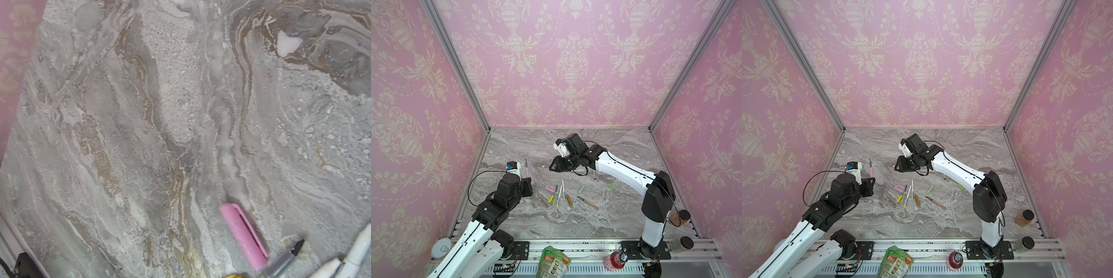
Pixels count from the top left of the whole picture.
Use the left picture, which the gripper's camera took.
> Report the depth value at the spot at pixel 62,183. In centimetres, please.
Somewhere near 40 centimetres.
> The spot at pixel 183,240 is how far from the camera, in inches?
12 inches or so.
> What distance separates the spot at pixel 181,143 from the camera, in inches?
That's 12 inches.
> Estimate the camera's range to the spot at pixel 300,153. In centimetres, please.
It's 25 centimetres away.
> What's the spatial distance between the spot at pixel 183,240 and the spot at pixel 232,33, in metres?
Straight line: 0.20 metres.
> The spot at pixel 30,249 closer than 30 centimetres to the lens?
no
